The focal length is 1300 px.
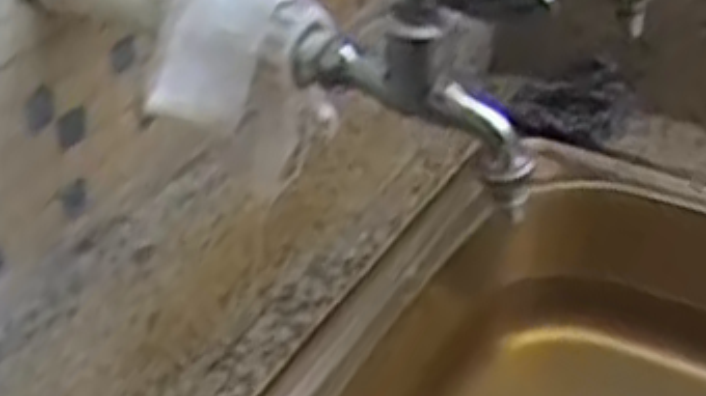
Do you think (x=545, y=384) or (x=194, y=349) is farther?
(x=545, y=384)

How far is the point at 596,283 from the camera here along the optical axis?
1051mm

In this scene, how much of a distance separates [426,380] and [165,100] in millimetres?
574

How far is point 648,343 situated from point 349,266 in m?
0.277

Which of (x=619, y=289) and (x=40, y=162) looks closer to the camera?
(x=40, y=162)

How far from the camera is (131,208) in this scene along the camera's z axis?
71.0 centimetres

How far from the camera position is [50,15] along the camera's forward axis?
603mm

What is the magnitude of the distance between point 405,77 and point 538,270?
54.4cm

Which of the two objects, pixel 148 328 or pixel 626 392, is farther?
pixel 626 392

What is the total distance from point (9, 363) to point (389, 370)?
470 mm

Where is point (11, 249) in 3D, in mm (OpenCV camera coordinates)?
(-166, 26, 644)

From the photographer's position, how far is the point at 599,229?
3.390ft

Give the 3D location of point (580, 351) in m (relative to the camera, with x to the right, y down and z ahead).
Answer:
(0.187, 0.127, 1.063)

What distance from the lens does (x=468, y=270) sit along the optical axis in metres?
1.028

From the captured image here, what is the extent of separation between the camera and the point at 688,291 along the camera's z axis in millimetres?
1059

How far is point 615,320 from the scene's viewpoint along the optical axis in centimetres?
108.0

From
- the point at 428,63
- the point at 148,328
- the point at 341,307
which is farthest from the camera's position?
the point at 341,307

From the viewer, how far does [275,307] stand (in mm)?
891

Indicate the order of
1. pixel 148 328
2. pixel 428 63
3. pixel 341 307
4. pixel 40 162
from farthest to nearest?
pixel 341 307 > pixel 148 328 > pixel 40 162 > pixel 428 63

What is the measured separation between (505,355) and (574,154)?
176 millimetres

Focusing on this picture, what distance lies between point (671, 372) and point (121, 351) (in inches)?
19.55

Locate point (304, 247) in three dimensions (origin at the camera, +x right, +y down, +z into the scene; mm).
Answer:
(-34, 35, 917)

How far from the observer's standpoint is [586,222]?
102.6 cm
